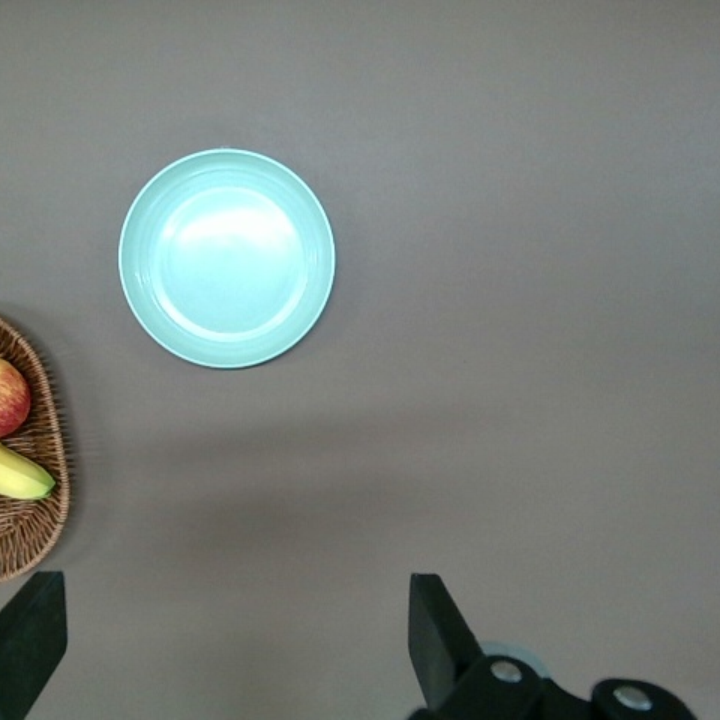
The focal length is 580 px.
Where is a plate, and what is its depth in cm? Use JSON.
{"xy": [227, 248], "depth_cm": 54.6}
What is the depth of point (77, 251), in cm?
55.2
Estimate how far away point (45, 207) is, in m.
0.546
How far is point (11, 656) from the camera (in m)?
0.119
